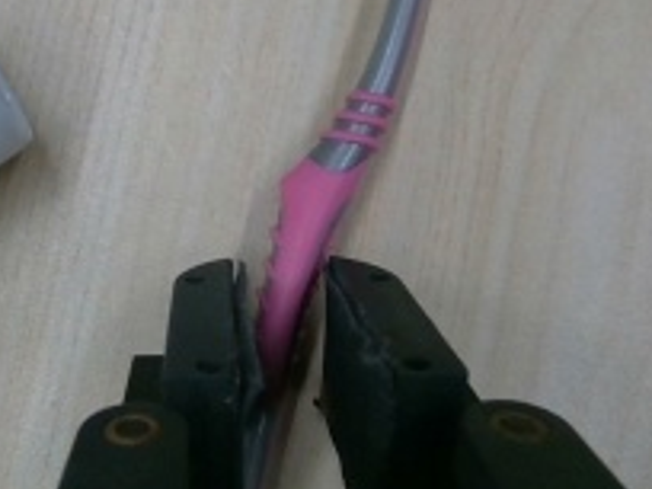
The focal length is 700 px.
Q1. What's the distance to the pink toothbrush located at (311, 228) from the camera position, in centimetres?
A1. Estimated at 9.5cm.

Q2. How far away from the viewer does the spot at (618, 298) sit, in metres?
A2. Its depth is about 0.119m.

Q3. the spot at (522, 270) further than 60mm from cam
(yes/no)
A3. Yes.

